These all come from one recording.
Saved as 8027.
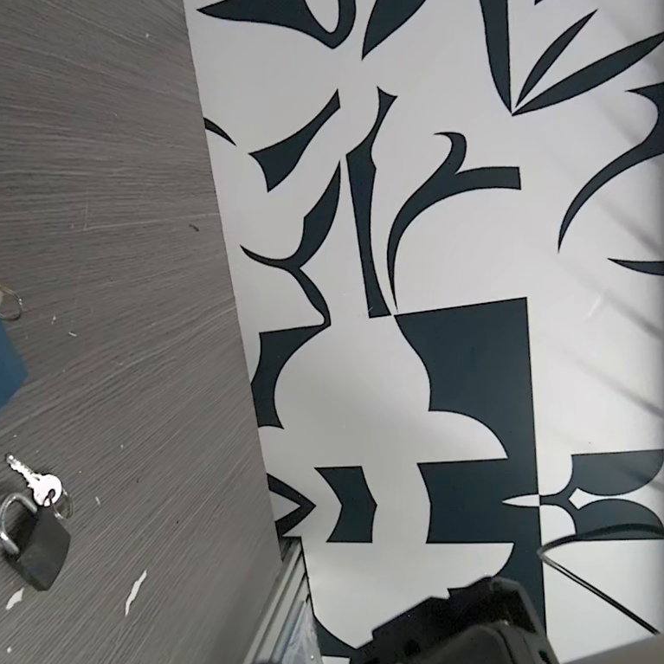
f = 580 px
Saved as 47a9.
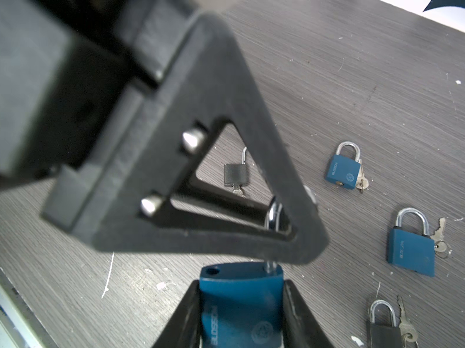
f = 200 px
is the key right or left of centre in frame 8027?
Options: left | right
left
